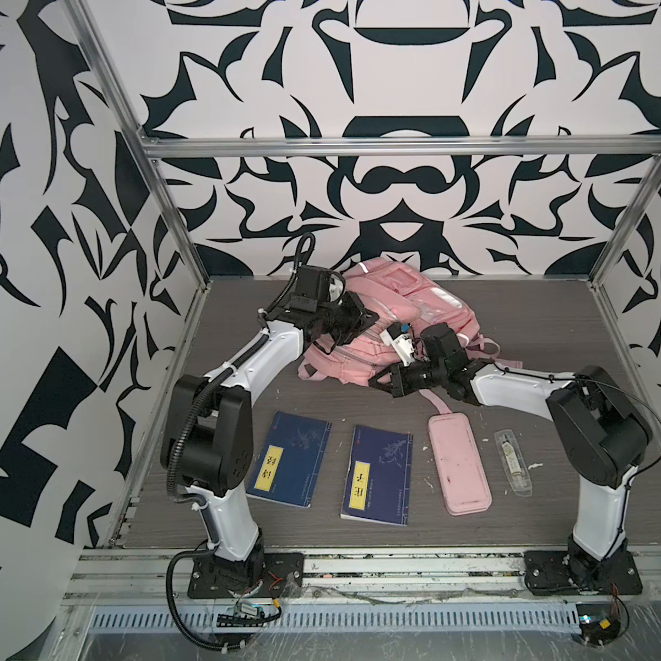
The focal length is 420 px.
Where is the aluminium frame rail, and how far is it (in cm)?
(109, 576), 76.7 cm
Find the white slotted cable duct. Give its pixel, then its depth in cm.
(200, 620), 71.5 cm
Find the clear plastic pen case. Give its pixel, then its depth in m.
(518, 475), 0.865 m
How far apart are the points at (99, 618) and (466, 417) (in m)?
0.767
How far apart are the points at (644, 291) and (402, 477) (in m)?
0.783
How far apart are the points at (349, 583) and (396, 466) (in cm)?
22.8
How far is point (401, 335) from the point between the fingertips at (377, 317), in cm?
8.7
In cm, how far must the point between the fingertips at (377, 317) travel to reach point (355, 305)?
10.8
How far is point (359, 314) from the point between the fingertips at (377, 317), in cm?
11.2
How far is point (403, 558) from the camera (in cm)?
78.4
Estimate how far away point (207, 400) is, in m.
0.529
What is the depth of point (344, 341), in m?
0.847
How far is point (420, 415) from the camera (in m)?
0.963
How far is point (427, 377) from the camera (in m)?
0.811
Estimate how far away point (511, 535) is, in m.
0.808
